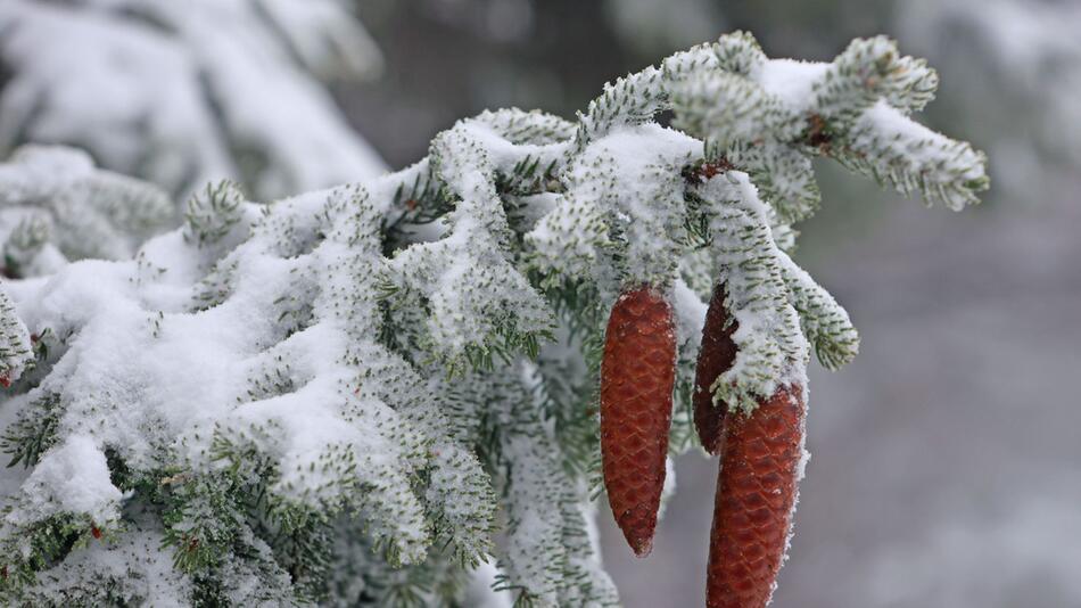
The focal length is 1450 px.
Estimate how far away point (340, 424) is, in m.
0.701
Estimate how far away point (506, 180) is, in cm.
77.8
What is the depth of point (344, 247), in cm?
78.6
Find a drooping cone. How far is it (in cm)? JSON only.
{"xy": [637, 409], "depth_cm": 68.2}
